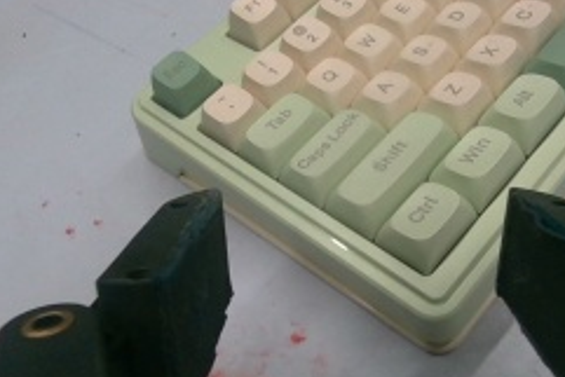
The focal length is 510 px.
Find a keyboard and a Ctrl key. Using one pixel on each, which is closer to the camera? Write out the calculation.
Keyboard: pixel (376, 99), depth ≈ 15.4 cm
Ctrl key: pixel (432, 218), depth ≈ 13.1 cm
Comparison: 13.1 < 15.4
Answer: Ctrl key
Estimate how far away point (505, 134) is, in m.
0.138
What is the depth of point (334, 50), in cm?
17.3
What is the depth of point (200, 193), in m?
0.107
